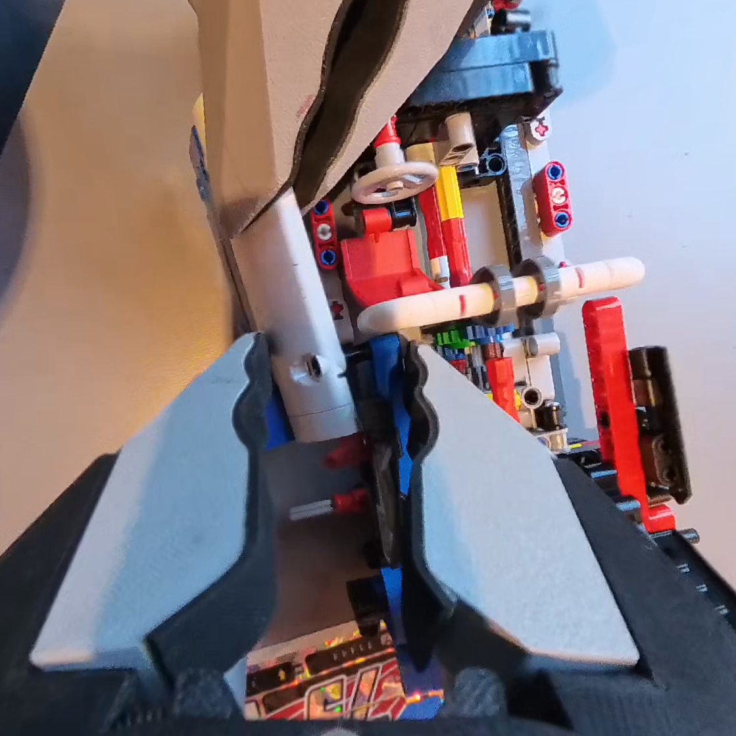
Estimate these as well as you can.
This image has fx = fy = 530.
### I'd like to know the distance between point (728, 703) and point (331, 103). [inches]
It comes to 5.1 in.

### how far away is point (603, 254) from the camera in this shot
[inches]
Approximately 8.3 in.

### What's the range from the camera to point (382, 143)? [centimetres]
14.9 cm from the camera.

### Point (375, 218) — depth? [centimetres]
Around 15.7 cm.

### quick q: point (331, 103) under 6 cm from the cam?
no

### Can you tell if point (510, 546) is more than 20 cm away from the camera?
no

